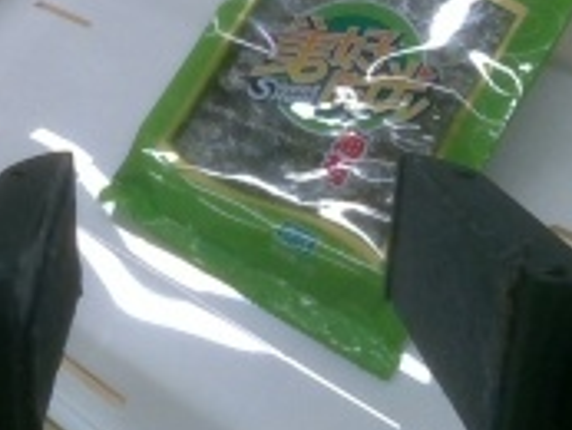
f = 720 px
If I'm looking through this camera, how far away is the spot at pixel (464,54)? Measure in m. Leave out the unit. 0.234
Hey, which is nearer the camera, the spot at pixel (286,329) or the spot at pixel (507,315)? spot at pixel (507,315)
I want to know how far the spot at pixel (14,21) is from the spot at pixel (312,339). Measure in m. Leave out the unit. 0.197
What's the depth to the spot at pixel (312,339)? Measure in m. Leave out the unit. 0.232
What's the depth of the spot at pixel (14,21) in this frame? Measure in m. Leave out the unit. 0.308
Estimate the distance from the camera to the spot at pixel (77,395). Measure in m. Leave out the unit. 0.228
